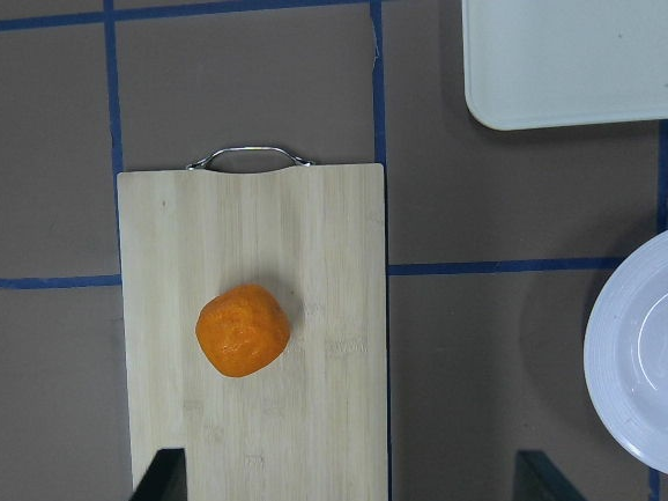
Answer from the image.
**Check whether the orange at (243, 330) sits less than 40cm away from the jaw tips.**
Yes

